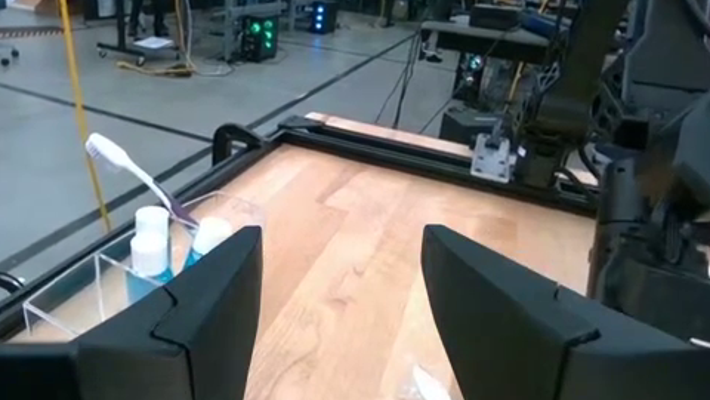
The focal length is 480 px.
1. Should you shift left or right to be lined up with the white cap at column 151, row 217?
left
2. Along the direction of approach, how far does the white cap at column 151, row 217 lie ahead of the tips (inches)?
8.1 inches
